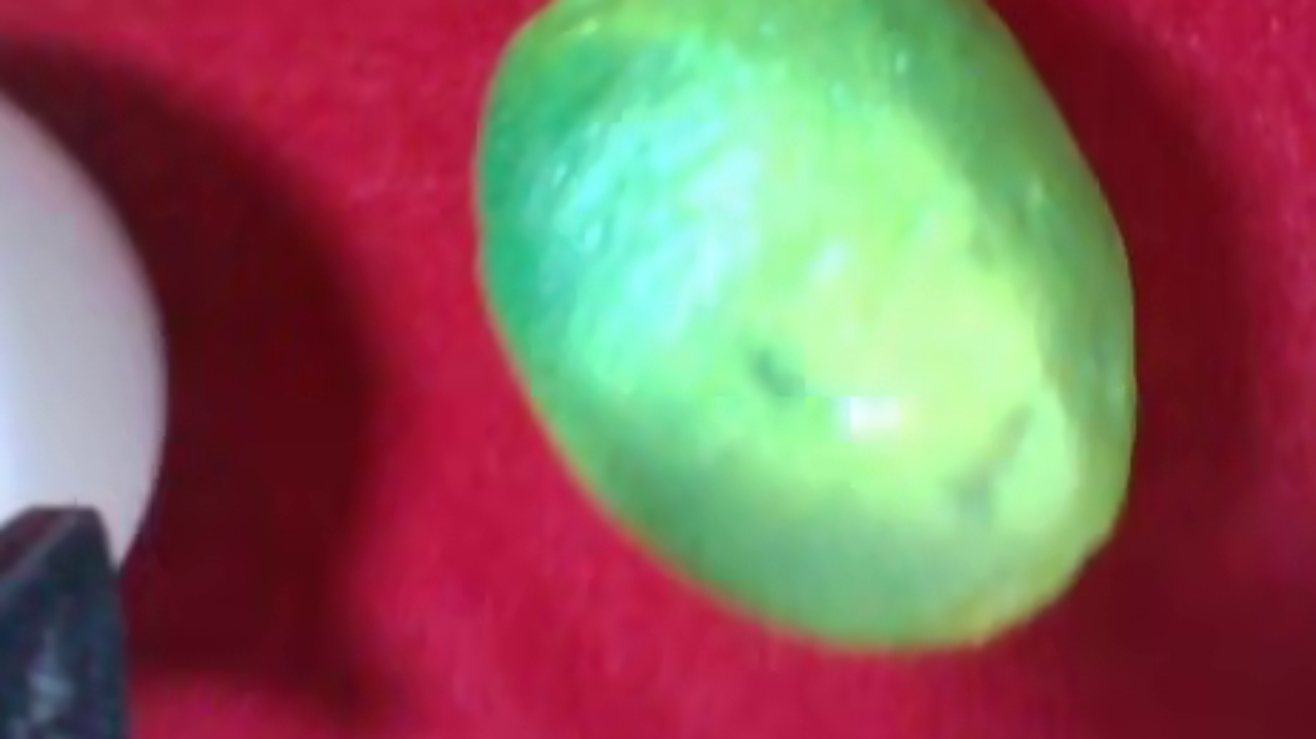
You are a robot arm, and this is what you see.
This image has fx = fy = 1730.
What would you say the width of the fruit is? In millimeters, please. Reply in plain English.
I'd estimate 75 mm.
